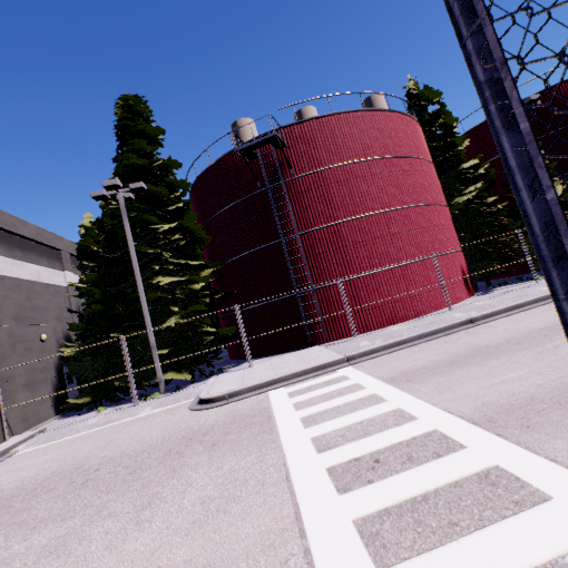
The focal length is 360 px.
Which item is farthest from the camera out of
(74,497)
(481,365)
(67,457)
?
(67,457)

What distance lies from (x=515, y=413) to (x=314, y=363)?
8084 millimetres

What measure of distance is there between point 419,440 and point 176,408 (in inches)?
408

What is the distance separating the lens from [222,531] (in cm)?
471

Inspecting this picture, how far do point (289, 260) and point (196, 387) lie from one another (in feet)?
25.5

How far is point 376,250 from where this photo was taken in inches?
750

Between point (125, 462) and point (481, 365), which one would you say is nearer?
point (481, 365)

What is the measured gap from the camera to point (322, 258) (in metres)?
19.1

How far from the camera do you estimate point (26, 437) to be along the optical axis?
1514 centimetres

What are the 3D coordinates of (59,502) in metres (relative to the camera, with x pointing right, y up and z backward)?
(-4.37, -4.24, -7.42)

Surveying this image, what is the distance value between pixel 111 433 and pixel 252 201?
13244mm

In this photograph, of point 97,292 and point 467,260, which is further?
point 467,260

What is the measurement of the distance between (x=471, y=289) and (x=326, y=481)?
20.6m

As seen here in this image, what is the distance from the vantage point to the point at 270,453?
6750mm

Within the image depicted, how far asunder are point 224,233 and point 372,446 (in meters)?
17.9

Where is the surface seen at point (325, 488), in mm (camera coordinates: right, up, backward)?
(574, -2735, -4994)

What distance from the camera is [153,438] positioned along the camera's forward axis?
10.3 metres

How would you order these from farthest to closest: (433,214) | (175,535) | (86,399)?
(433,214) → (86,399) → (175,535)

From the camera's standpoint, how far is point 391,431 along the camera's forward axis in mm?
6157

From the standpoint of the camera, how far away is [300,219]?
63.7 ft

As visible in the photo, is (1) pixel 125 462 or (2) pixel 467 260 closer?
(1) pixel 125 462

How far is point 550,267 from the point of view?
83 cm

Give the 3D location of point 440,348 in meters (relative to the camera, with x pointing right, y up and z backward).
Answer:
(4.90, -1.96, -11.15)
